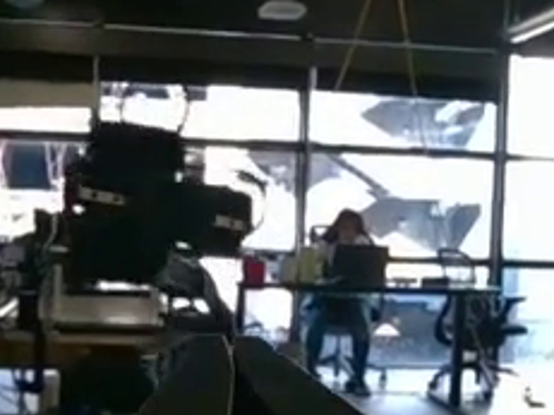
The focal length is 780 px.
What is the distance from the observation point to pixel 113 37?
195.17 inches

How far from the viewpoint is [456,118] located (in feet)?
17.02

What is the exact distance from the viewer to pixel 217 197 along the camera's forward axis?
668mm

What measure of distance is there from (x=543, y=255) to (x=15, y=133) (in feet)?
11.26

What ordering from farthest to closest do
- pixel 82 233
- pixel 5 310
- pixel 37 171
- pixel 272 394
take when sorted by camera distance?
1. pixel 37 171
2. pixel 5 310
3. pixel 82 233
4. pixel 272 394

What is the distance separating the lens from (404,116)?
5161 millimetres

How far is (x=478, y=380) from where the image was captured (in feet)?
16.44

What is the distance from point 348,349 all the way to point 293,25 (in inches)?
81.67

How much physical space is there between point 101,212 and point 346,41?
15.342ft

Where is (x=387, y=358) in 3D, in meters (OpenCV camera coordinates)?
(0.672, 0.946, 4.974)

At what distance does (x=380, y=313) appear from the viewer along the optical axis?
15.936 feet

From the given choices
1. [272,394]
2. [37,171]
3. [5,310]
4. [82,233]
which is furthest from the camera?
[37,171]

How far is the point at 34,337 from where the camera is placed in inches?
66.64

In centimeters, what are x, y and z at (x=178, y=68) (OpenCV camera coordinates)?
(-63.9, -88.5, 500.8)

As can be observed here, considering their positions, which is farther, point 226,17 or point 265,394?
point 226,17

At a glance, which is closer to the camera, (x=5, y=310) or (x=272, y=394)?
(x=272, y=394)

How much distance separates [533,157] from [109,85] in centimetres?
272.8

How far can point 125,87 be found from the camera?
4.96m

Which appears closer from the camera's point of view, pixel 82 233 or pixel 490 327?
pixel 82 233

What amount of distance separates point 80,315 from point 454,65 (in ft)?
12.91

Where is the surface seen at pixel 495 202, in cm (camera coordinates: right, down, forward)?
(135.9, -2.4, 518.1)

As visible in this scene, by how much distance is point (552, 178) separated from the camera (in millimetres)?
5214

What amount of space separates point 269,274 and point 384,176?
110.3 centimetres
